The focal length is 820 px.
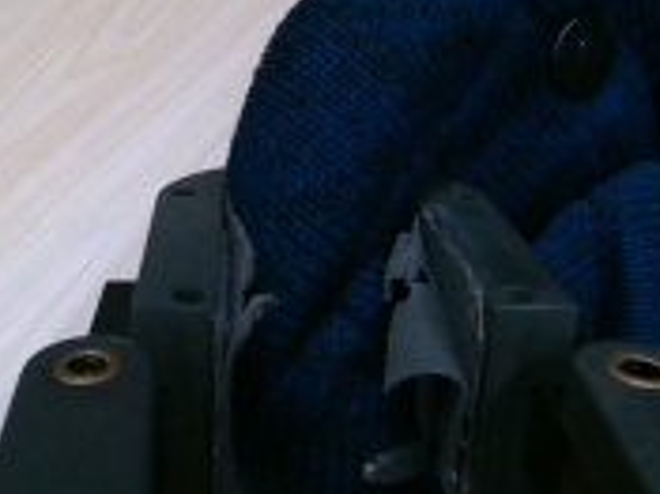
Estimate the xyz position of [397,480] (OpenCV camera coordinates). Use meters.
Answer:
(0.007, 0.025, 0.090)

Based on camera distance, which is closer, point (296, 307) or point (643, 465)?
point (643, 465)

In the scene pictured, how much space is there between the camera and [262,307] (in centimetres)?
8.9

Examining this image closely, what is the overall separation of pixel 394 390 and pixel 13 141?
0.205m

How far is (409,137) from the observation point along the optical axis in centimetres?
9.0

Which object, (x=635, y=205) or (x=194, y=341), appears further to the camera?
(x=635, y=205)

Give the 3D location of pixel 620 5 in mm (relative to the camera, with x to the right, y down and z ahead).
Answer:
(35, -29, 102)

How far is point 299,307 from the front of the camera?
9.0cm

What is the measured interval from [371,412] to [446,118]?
33mm

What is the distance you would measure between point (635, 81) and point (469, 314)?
0.045 metres

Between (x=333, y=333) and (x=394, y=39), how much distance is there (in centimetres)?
3.2

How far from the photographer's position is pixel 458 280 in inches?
3.26

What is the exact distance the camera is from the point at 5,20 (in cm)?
28.1

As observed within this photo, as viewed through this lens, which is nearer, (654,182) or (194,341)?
(194,341)

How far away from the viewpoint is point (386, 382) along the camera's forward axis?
0.277ft

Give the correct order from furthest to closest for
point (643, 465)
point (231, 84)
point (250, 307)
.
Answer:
point (231, 84), point (250, 307), point (643, 465)

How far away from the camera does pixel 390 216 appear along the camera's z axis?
9.3 centimetres

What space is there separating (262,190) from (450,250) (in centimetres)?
2.1

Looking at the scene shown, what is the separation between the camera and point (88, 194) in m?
0.249

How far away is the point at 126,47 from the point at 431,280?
0.218m

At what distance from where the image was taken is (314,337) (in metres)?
0.091

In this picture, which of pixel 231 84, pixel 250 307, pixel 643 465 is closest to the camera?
pixel 643 465

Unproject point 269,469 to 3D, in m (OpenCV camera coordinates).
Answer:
(-0.007, 0.024, 0.091)
